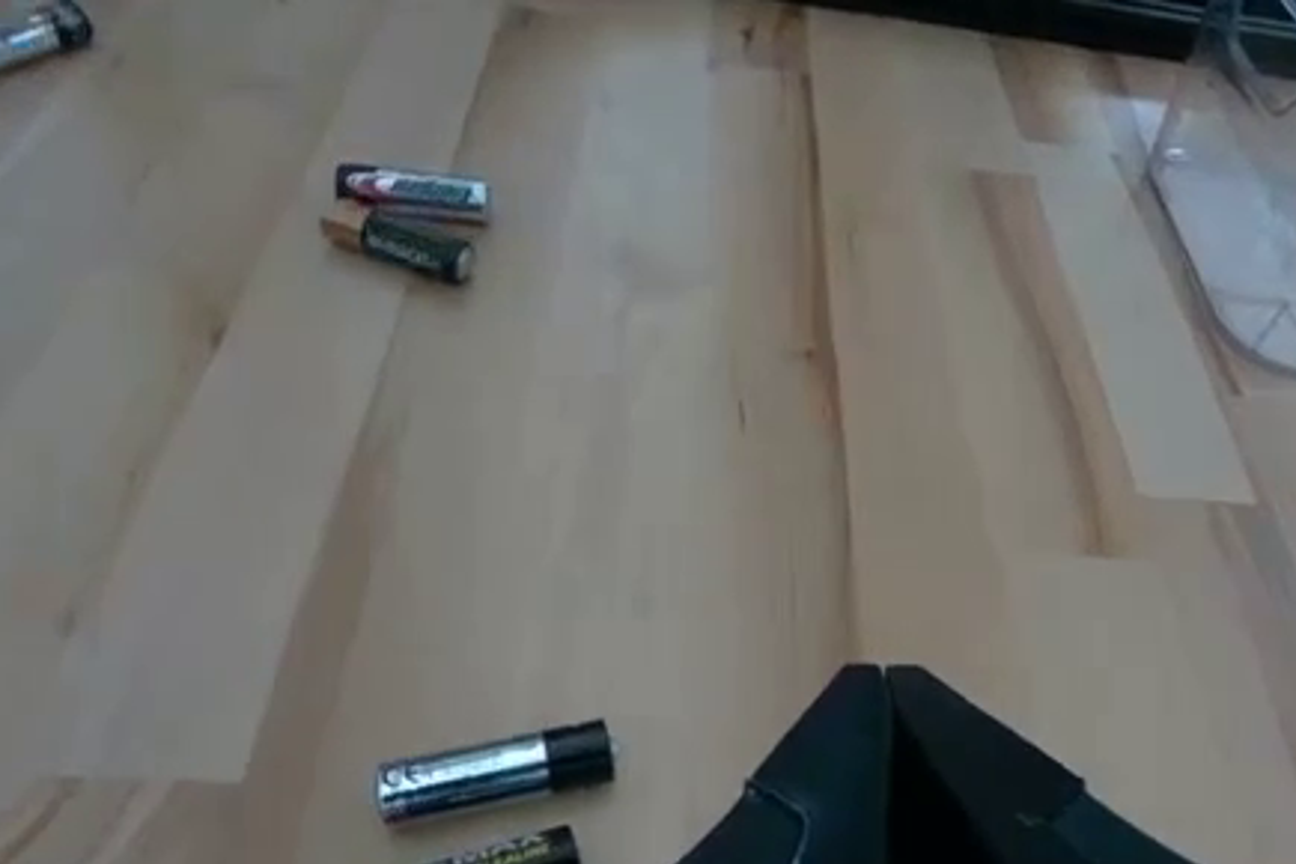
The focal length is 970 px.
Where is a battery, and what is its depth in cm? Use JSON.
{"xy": [552, 761], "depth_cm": 20.8}
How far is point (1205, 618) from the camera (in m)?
0.27
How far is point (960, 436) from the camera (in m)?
0.30
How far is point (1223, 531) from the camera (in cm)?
29.6
